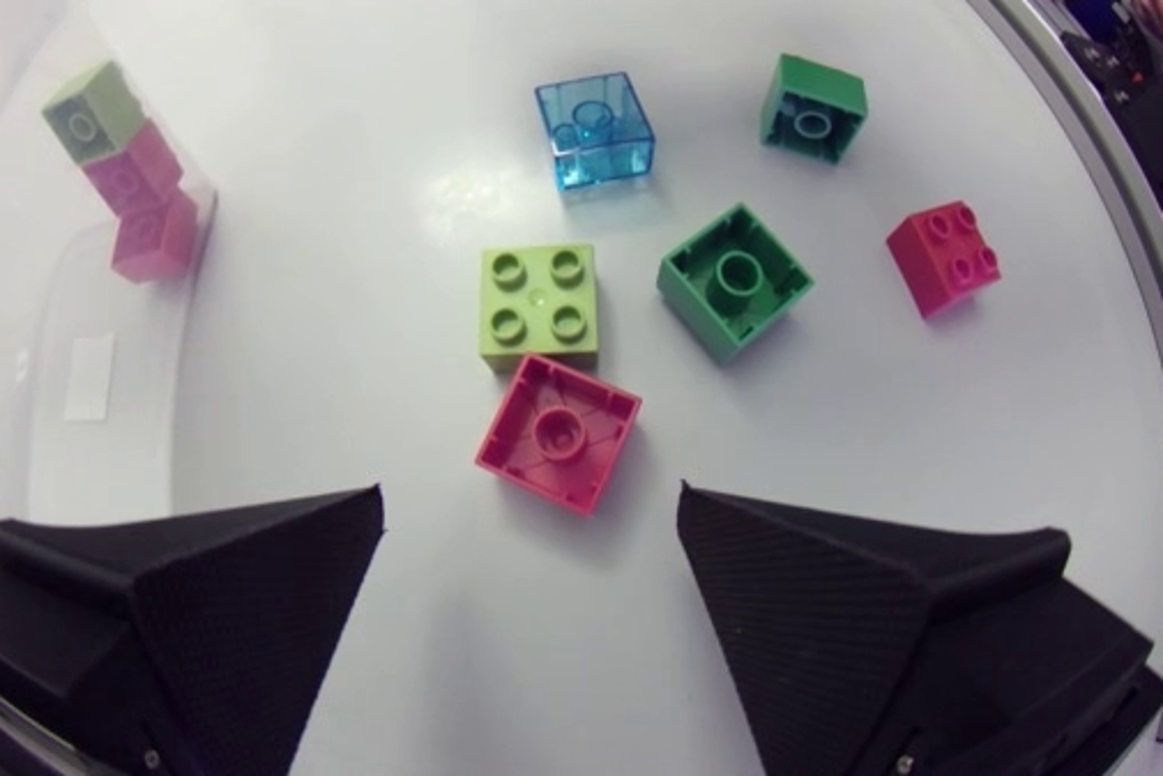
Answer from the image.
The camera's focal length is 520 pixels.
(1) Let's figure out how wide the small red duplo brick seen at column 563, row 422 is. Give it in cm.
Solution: ~3.2 cm
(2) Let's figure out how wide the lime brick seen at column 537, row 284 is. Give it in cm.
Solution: ~3.0 cm
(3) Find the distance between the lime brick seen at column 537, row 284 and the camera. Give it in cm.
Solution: ~14.1 cm
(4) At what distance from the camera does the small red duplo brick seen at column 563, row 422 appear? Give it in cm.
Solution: ~13.1 cm
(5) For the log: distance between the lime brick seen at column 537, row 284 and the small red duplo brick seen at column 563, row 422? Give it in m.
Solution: ~0.038 m
